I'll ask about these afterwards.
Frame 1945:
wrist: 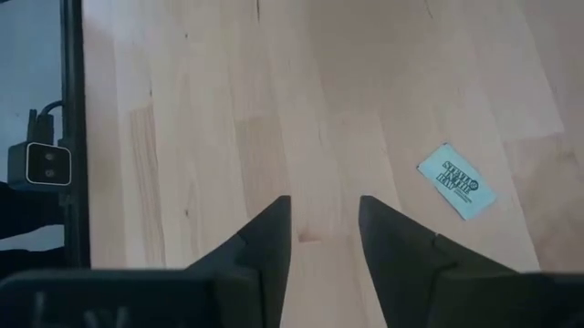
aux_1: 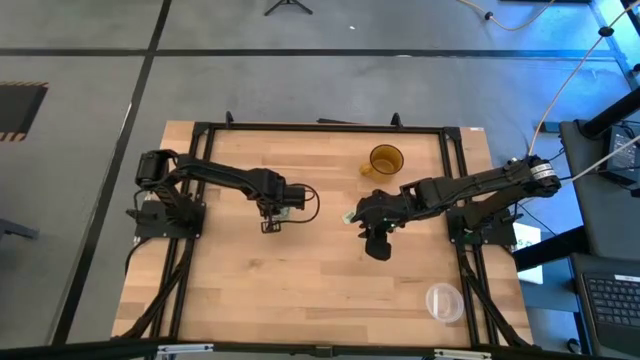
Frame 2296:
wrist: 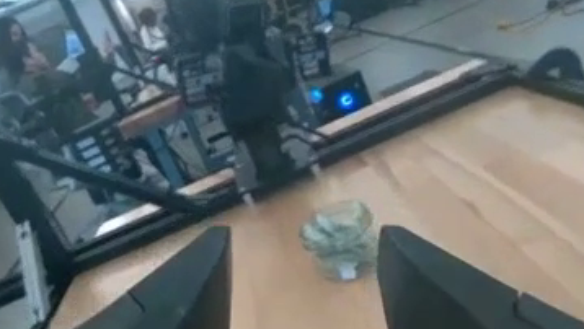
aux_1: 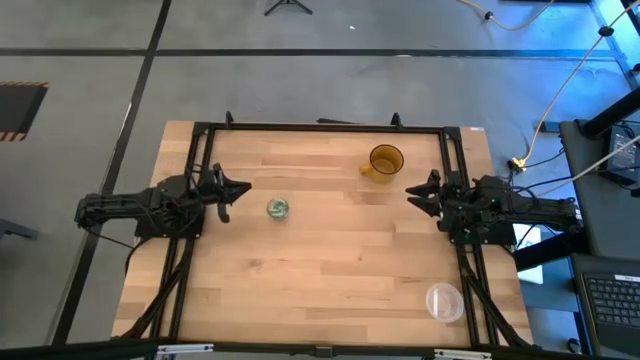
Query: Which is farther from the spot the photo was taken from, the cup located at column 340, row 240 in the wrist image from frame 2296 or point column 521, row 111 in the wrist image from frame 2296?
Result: Looks like point column 521, row 111 in the wrist image from frame 2296.
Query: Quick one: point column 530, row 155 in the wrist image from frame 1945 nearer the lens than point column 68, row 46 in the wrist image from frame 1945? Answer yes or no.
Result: yes
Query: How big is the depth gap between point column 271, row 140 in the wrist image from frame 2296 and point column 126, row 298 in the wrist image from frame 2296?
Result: by 68.6 cm
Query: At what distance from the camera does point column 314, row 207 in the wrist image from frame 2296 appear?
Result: Close to 65.1 cm.
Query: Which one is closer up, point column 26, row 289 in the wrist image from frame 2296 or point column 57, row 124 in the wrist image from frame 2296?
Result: Point column 26, row 289 in the wrist image from frame 2296 is nearer the lens.
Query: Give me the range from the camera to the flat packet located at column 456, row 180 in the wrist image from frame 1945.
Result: Maybe 24.7 cm.
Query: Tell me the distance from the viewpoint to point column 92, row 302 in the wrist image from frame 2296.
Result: Its depth is about 64.9 cm.
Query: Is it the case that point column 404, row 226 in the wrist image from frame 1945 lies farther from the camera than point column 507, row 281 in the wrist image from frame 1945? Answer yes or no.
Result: yes
